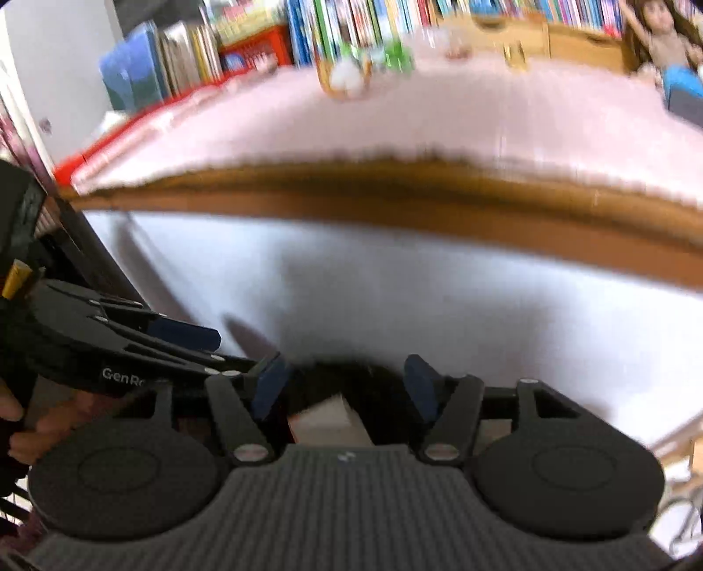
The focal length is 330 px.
(1) Please tell me the depth of the spot at (x=562, y=231) as seen from the camera. In millimetres, please.
Solution: 157 millimeters.
(2) Estimate depth: the spot at (x=251, y=233). In millimetres, please.
Solution: 344 millimeters.
(3) Can you estimate how far the spot at (x=369, y=310) is from the spot at (x=596, y=371) in millimetres?
Solution: 259 millimeters.
